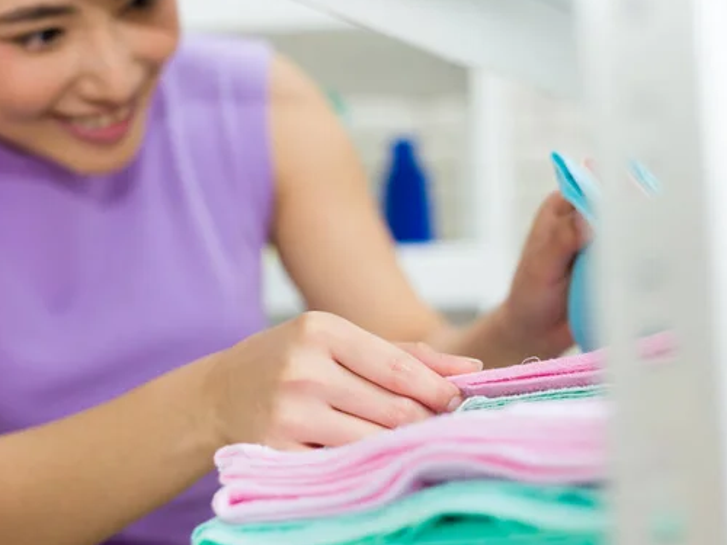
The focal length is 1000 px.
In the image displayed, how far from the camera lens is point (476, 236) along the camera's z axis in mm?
1286

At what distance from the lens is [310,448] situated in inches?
15.9

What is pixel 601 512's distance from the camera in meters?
0.27

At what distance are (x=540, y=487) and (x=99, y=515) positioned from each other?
294mm

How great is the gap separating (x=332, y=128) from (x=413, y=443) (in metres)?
0.62

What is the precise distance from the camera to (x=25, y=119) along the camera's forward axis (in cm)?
70

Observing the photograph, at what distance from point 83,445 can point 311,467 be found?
20 centimetres

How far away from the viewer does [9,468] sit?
52cm

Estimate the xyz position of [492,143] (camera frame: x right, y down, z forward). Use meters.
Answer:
(0.16, -0.16, 1.27)

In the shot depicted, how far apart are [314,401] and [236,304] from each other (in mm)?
422

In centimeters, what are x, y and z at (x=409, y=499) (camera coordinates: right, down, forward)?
(1, 7, 31)

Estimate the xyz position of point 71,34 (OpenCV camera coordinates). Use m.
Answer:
(-0.18, -0.15, 0.64)

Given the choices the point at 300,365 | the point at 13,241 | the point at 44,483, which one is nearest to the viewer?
the point at 300,365

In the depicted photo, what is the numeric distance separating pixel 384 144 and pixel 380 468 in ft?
3.60

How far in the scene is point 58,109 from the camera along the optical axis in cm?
68

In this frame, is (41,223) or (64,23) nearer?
(64,23)

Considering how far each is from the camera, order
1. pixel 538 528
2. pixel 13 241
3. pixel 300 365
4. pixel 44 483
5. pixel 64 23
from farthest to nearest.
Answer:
pixel 13 241 > pixel 64 23 > pixel 44 483 > pixel 300 365 > pixel 538 528

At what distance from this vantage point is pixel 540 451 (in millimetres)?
283

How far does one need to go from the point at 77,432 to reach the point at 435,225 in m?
0.86

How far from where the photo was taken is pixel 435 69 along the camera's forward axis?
1354 millimetres

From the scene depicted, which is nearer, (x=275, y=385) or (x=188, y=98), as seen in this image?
(x=275, y=385)

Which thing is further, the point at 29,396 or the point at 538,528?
the point at 29,396

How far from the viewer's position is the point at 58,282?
769mm
